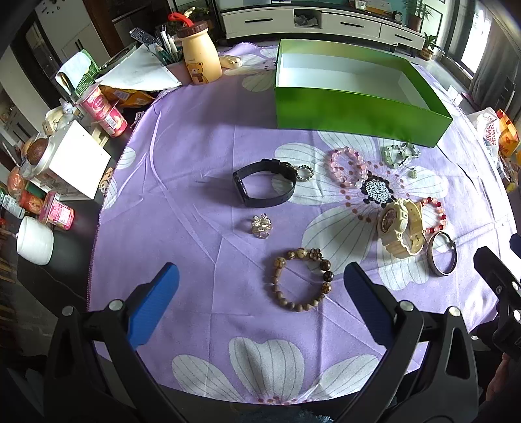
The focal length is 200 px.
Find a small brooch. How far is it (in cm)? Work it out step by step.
Pixel: (261, 225)
Edge pixels: (261, 214), (261, 238)
Span in pixels = 238 - 214 = 24 px
True span ~ 2.6 cm
Distance = focal length * true span / span in pixels = 200 * 2.6 / 24 = 21.7 cm
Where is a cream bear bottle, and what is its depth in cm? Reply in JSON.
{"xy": [197, 54], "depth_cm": 29.6}
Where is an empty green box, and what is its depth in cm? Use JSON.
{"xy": [358, 114], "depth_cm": 22.4}
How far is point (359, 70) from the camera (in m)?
0.319
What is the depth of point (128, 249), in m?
0.222
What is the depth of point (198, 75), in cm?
34.3
